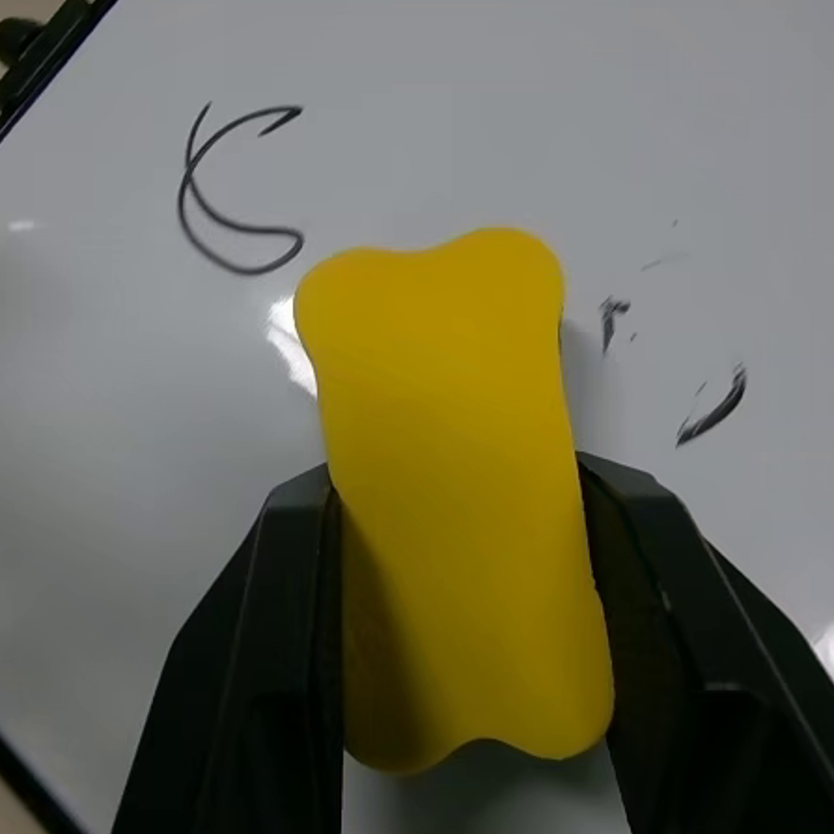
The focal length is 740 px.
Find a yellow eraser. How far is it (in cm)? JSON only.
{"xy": [472, 612], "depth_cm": 8.3}
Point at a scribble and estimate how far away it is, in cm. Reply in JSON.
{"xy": [286, 112], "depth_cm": 14.4}
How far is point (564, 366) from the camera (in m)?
0.12
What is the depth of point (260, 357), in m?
0.13
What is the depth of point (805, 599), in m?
0.10
